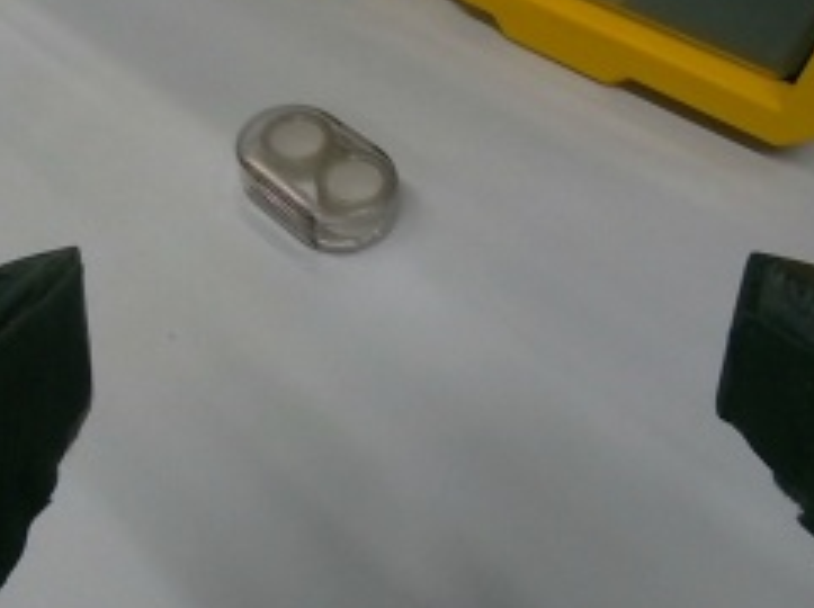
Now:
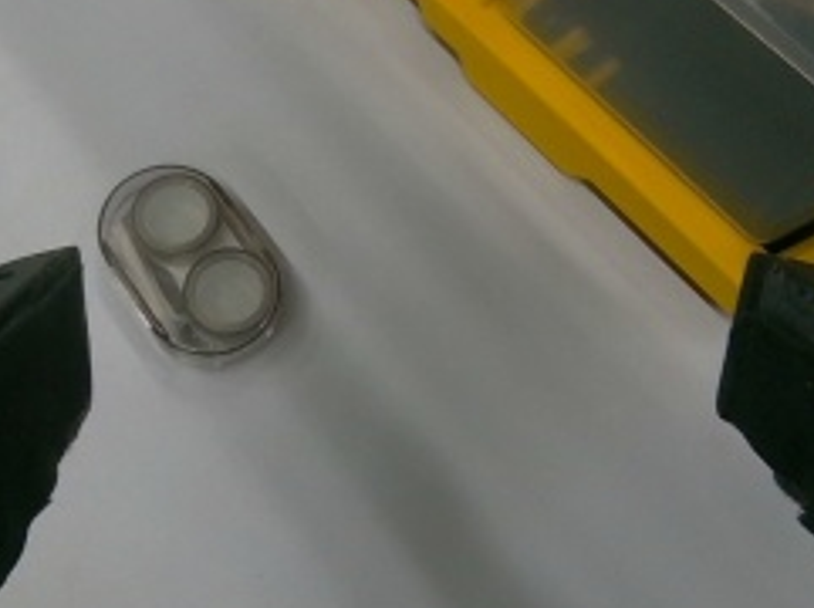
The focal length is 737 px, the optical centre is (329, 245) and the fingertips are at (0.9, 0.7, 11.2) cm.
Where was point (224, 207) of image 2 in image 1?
[336, 128]
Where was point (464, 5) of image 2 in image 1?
out of view
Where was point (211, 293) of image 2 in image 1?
[340, 183]
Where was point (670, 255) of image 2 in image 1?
[711, 113]
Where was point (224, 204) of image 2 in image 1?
[335, 125]
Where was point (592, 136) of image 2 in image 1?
[623, 36]
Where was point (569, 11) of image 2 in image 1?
out of view
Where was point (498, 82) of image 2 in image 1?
[533, 26]
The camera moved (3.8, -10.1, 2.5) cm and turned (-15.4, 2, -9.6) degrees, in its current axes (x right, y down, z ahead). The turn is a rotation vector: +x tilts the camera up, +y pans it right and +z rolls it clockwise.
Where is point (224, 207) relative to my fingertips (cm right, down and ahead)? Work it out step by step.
Same point in image 1: (336, 128)
Lens distortion: small
Without the rotation = (336, 128) rotated by (15.4, -2, 9.6) degrees = (348, -88)
Disparity in y = -88 − 207 = -295 px
Pixels from centre = -88 − 245 = -333 px
Depth = (focal length × move down − pixels from centre × move ahead) ÷ disparity = (737 × (-10.1) − (-333) × 2.5) ÷ (-295) = (-7443.7 − (-832.5)) ÷ (-295) = -6611.2 ÷ (-295) = 22.4 cm
Right of the camera = (x − centre x) × depth ÷ focal length = (224 − 329) × 22.4 ÷ 737 = -3.2 cm
Down from the camera = (y − centre y) × depth ÷ focal length = (207 − 245) × 22.4 ÷ 737 = -1.2 cm
From the fingertips = (right, down, depth) − fingertips = (-3.2, -1.2, 22.4) − (0.9, 0.7, 11.2) = (-4.1, -1.9, 11.2) cm
Between the fingers? no
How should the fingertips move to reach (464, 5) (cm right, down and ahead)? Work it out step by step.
Same point in image 1: out of view, so can't triangulate
Depth by eye ≈ 25.0 cm
Right of the camera = (x − centre x) × depth ÷ focal length = (464 − 329) × 25.0 ÷ 737 = 4.6 cm
Down from the camera = (y − centre y) × depth ÷ focal length = (5 − 245) × 25.0 ÷ 737 = -8.1 cm
From the fingertips = (right, down, depth) − fingertips = (4.6, -8.1, 25.0) − (0.9, 0.7, 11.2) = (3.7, -8.8, 13.8) cm
Between the fingers? no
